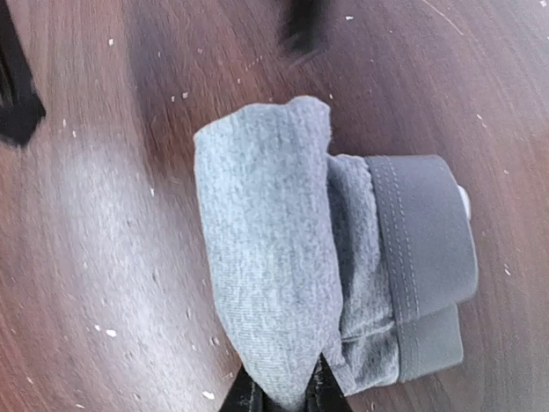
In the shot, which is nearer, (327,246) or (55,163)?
(327,246)

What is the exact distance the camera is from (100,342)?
11.0 centimetres

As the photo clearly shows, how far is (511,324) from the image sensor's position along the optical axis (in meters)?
0.121

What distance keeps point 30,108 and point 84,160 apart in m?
0.050

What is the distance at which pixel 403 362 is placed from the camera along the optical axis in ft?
0.315

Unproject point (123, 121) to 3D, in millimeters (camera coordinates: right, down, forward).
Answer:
(-69, -38, 120)

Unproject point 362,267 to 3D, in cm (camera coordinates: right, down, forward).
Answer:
(2.9, 2.0, 9.5)

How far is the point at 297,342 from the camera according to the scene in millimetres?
66

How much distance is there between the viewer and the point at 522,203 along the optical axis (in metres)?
0.129

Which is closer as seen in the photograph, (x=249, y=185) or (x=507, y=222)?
(x=249, y=185)

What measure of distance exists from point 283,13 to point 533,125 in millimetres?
168

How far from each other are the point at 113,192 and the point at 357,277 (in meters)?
0.105

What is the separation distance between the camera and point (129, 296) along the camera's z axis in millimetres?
113

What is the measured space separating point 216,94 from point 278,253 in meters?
0.086

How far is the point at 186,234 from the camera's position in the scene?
0.384ft

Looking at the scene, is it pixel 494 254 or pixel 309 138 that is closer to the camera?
pixel 309 138

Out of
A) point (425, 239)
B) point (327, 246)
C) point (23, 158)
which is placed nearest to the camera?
point (327, 246)

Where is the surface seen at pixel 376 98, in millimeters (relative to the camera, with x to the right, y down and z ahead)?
(47, -50, 128)

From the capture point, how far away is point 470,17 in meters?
0.141

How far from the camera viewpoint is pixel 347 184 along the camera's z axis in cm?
10.0

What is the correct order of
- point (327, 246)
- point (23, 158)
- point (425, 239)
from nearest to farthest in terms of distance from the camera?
point (327, 246) < point (425, 239) < point (23, 158)

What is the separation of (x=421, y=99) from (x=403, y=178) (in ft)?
0.204

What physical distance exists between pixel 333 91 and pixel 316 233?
0.273 feet
